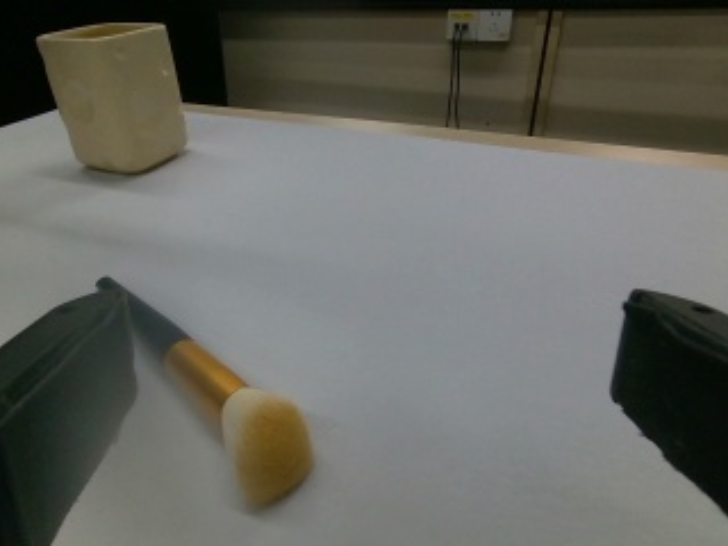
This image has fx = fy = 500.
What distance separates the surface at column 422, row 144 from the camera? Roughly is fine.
Estimated at 44 cm.

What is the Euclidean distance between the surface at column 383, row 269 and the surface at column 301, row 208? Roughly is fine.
roughly 10 cm

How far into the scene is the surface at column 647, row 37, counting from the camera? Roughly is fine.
It's 125 cm away.

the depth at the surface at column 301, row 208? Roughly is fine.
About 34 cm from the camera.

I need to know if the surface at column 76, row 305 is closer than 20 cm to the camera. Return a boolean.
True

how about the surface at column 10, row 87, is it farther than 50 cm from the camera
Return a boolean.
True

